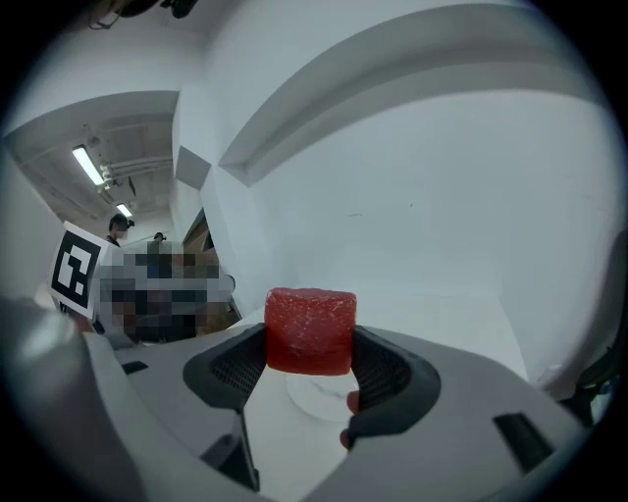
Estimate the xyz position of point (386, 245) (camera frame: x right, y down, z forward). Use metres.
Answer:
(0.224, -0.017, 0.432)

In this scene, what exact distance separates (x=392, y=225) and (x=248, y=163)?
783mm

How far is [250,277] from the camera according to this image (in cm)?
78.7

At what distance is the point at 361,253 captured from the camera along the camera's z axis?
493mm

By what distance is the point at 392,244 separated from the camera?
42.0 cm

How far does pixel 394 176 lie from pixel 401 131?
0.127 m

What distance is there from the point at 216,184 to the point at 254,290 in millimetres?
613

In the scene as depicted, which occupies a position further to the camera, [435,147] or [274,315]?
[435,147]

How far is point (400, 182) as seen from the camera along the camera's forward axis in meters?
0.349

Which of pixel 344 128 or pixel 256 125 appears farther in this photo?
pixel 256 125

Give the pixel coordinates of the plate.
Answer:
(320, 397)

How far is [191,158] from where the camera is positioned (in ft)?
1.888

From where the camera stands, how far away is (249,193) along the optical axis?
0.775 metres

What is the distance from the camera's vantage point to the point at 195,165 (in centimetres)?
62.7

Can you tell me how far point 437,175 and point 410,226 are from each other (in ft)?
0.510

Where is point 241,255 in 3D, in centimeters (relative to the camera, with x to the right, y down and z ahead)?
(-38.8, 2.3, 75.4)

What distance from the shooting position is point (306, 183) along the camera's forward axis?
53.9cm
